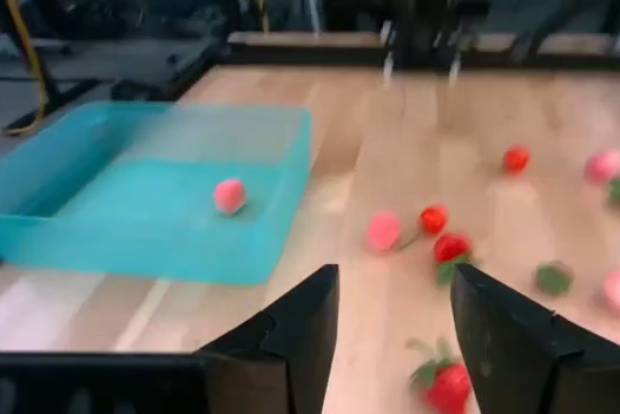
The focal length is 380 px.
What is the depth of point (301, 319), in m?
0.07
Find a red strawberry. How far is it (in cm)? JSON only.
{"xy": [442, 383], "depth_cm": 21.5}
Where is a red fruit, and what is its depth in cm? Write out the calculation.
Pixel: (452, 245)
Edges: (434, 252), (467, 238)
Apparent span = sqrt((467 - 434)^2 + (252 - 238)^2) = 36 px
True span: about 2.8 cm
Distance = focal length * true span / apparent span = 380 * 2.8 / 36 = 29.6 cm
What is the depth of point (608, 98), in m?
0.54
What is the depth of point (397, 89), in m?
0.57
